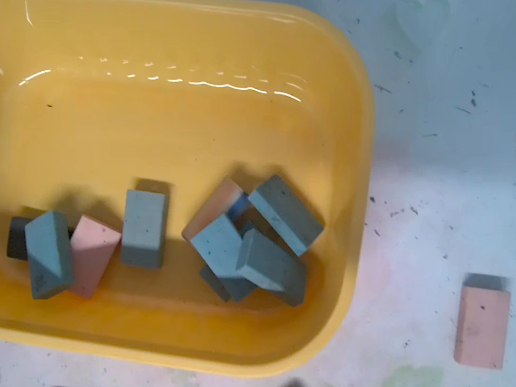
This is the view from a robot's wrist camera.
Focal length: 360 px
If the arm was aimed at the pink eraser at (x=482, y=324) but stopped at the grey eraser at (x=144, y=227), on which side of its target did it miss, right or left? left
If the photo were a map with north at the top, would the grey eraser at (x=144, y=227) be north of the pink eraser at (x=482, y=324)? yes
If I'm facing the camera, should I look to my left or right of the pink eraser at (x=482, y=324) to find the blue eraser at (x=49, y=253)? right
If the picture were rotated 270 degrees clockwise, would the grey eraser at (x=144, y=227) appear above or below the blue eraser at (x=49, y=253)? above
